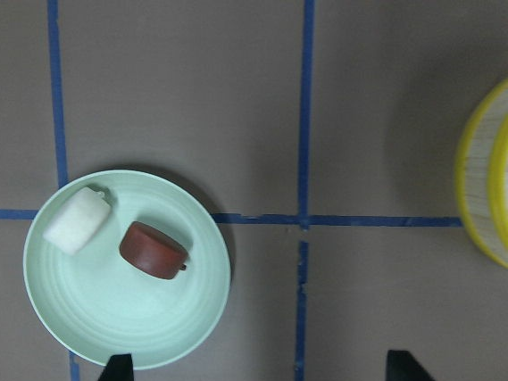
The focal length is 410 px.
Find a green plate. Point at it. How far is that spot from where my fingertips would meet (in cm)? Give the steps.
Where the fingertips would meet: at (256, 364), depth ≈ 16.0 cm
Green plate: at (102, 307), depth ≈ 43.4 cm
Ahead = object depth − fingertip depth = 43.4 − 16.0 = 27.4 cm
Right of the fingertips ≈ -14.1 cm
Down from the fingertips ≈ 3.9 cm
Straight-line distance = √(ahead² + right² + down²) = √(27.4² + (-14.1)² + 3.9²) = 31.1 cm
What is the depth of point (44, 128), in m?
0.409
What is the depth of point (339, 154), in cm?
41.2
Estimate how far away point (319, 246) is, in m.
0.427
